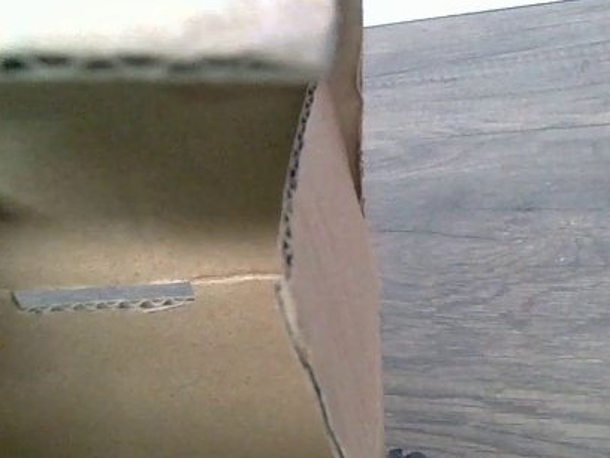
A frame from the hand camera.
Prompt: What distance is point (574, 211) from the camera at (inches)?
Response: Its depth is about 12.6 in.

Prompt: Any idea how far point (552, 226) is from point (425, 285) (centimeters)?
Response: 8.0 cm or so.

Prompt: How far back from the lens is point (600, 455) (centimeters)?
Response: Maybe 22.3 cm.

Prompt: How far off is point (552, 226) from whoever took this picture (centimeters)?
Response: Looks like 31.6 cm.

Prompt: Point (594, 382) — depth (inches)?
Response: It's roughly 9.7 in from the lens.

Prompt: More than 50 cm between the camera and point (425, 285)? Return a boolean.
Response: false

